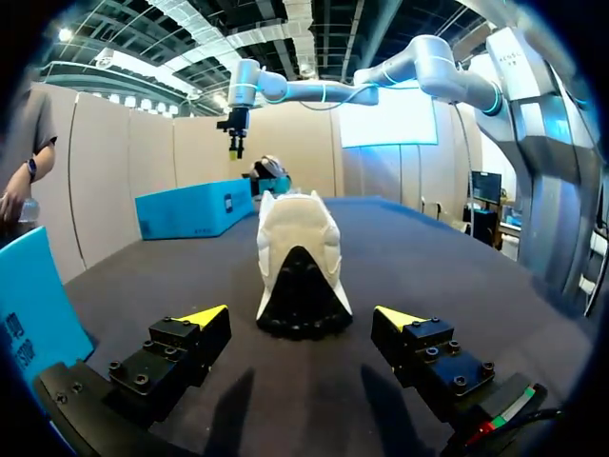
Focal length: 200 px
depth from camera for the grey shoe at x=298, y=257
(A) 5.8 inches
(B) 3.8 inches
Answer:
A
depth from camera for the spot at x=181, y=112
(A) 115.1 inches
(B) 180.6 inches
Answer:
B
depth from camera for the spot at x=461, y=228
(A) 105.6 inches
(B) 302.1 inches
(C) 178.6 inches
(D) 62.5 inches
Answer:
D
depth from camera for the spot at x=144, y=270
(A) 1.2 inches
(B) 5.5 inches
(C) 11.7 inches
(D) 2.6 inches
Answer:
C
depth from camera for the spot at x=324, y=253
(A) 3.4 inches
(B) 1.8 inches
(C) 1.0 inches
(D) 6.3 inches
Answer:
D
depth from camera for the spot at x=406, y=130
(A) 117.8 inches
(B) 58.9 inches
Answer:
B
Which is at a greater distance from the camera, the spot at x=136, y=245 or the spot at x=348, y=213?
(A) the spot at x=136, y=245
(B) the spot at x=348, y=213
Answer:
B
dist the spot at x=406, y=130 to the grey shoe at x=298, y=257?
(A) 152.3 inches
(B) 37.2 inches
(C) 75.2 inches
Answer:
C
